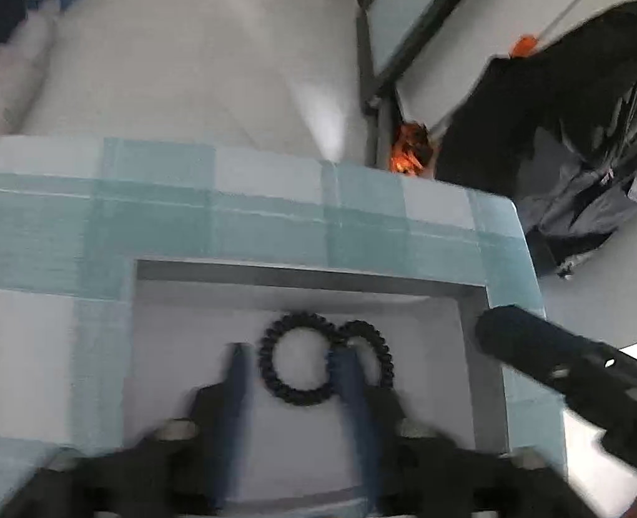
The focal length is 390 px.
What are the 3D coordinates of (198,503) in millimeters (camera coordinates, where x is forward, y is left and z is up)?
(64, 24, -50)

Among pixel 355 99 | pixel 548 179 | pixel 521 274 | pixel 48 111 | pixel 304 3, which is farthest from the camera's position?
pixel 304 3

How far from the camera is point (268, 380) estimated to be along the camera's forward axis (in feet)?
0.619

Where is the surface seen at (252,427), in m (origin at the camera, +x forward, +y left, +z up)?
(0.179, 0.032, -0.085)

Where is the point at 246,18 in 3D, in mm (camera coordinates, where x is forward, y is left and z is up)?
(1001, 209, 739)

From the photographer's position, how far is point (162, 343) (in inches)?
6.97

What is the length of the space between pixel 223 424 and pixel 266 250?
14.6 cm

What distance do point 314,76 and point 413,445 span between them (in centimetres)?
106.4

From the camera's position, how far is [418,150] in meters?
0.775

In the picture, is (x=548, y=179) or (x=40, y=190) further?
(x=548, y=179)

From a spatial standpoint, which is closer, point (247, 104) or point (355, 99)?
point (247, 104)

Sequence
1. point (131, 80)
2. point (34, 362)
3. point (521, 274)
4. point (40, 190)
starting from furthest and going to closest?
point (131, 80), point (521, 274), point (40, 190), point (34, 362)

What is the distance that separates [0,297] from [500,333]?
232mm

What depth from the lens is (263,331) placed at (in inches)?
7.90

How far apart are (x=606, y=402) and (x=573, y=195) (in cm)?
35.7

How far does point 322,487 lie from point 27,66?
0.853 metres

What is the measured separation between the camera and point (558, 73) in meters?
0.347

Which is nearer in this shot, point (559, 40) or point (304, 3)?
point (559, 40)

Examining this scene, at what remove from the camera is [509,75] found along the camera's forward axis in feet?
1.464

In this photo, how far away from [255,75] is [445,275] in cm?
82.8

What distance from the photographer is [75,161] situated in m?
0.191

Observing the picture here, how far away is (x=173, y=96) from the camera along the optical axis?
77.4 cm

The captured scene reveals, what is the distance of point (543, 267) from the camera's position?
402 millimetres
